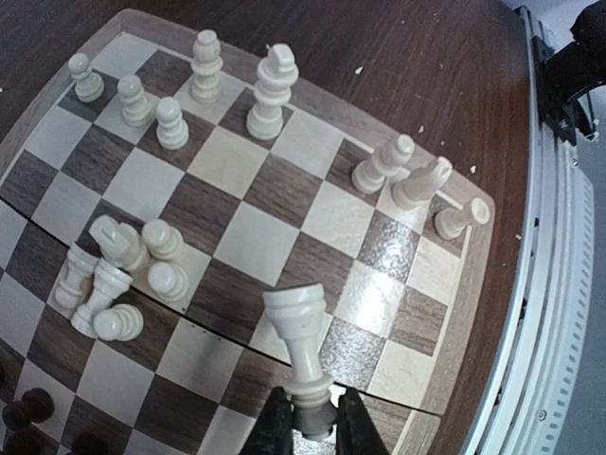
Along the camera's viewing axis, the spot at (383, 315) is 151 millimeters out.
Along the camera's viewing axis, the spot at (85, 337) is 111 millimeters out.
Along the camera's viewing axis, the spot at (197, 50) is 116 millimeters out.
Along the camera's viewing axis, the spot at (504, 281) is 212 millimeters out.
